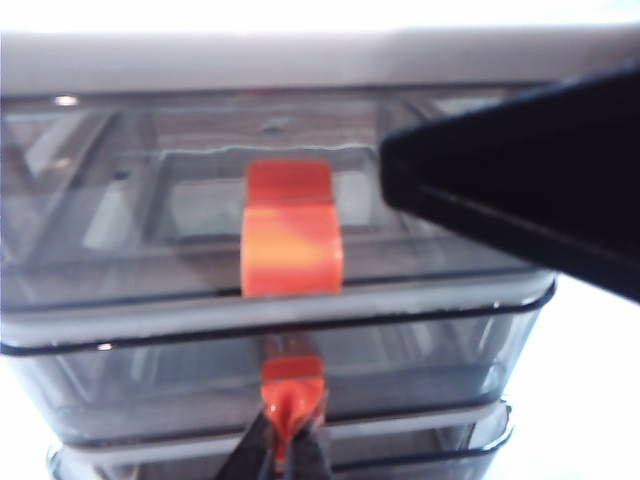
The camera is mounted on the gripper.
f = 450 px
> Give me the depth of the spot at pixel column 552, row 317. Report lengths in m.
0.24
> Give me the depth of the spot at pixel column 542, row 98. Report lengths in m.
0.07
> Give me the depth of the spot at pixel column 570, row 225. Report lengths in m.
0.07
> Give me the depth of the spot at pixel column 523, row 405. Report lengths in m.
0.20
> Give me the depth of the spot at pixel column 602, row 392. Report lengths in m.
0.20
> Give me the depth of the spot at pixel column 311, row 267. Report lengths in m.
0.08
